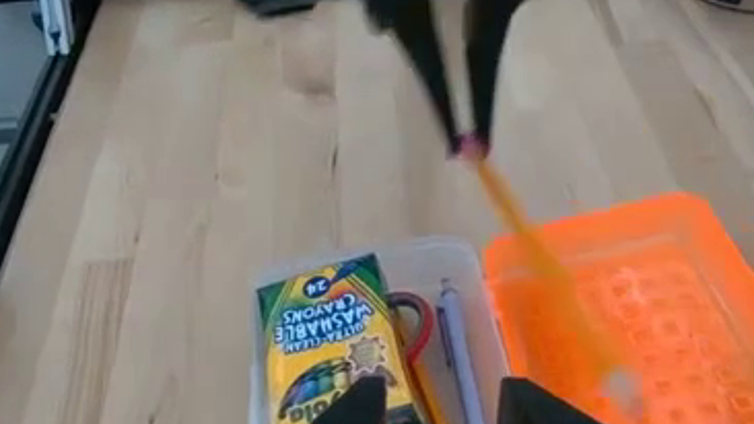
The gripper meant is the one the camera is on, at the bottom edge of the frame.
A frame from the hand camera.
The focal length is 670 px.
For the pen located at x=472, y=418, give the up-or-down offset from the gripper's boresight in the wrist image. No need to be exact.

down 125 mm

Lateral offset, tool tip to the pen located at x=472, y=418? No need to be exact.

right 39 mm

